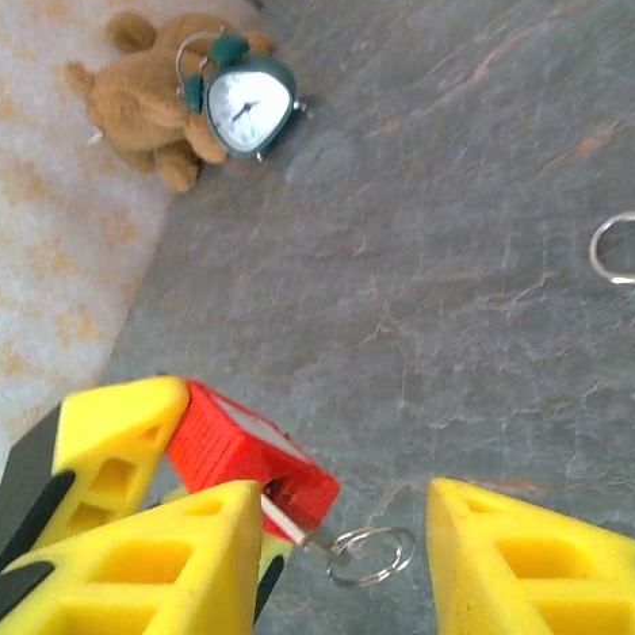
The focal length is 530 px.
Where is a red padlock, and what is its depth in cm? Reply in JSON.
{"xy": [221, 442], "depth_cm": 13.2}
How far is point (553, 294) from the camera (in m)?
0.24
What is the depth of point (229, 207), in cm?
54.9
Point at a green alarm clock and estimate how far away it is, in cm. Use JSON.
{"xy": [248, 100], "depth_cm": 48.5}
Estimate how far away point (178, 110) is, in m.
0.56
